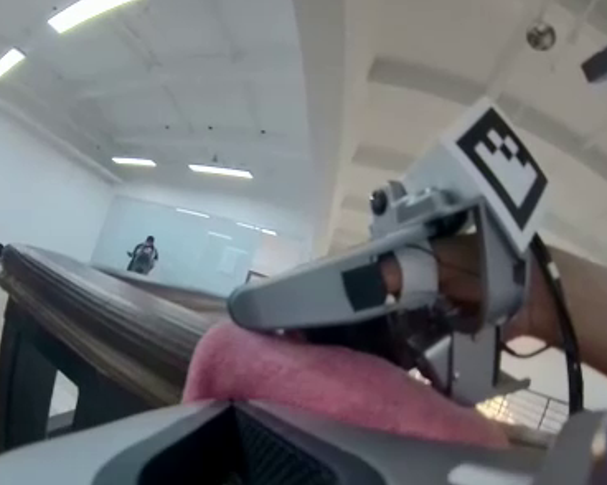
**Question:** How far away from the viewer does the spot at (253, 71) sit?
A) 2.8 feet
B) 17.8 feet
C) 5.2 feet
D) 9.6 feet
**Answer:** D

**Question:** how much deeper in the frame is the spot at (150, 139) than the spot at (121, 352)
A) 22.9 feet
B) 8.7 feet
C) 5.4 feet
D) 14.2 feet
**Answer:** D

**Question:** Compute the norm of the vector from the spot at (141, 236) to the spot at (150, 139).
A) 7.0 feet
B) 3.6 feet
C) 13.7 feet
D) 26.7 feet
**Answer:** A

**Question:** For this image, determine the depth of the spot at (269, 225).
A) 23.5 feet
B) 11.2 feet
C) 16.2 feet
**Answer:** C

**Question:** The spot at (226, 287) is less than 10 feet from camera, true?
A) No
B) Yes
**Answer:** A

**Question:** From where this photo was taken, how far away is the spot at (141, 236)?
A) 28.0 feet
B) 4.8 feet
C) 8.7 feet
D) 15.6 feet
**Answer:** D

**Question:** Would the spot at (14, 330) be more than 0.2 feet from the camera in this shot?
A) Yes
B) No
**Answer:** A

